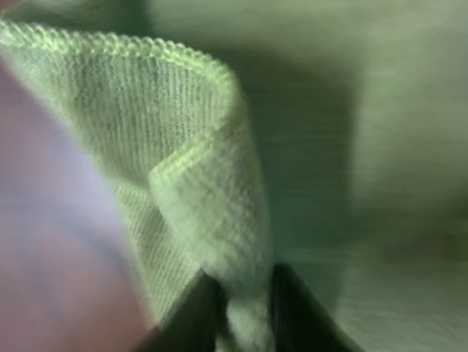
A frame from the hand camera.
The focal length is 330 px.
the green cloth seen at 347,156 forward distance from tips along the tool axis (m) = 0.03
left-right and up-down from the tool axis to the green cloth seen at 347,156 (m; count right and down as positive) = (0.04, -0.03)
